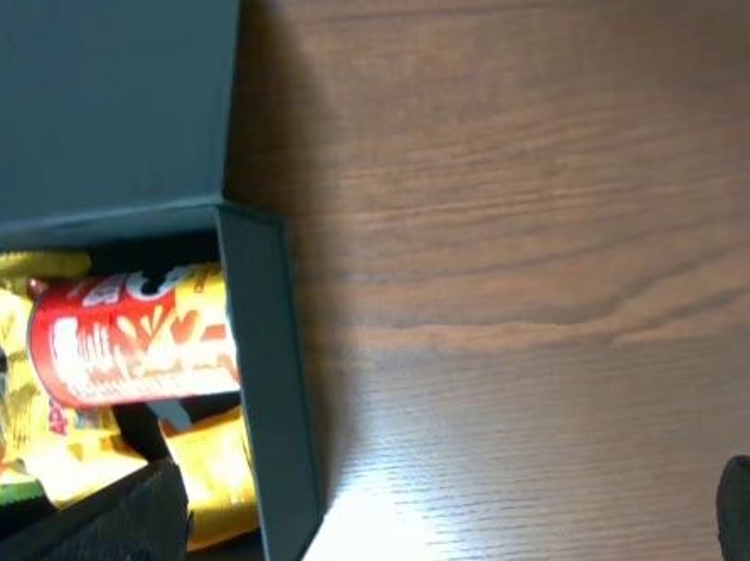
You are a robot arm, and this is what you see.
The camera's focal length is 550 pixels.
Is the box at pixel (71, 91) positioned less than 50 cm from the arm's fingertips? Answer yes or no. Yes
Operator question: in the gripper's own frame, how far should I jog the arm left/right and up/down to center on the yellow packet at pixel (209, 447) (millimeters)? 114 mm left, 102 mm down
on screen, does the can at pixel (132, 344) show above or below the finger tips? Above
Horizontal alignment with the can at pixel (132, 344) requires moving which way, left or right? Left
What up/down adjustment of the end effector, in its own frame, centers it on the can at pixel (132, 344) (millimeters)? 40 mm down
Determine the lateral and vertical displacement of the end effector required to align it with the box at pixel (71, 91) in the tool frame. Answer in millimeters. 175 mm left, 55 mm up
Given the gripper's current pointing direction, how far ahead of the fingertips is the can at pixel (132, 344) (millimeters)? Roughly 127 mm
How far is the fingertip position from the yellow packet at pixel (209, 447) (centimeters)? Roughly 20.6 cm
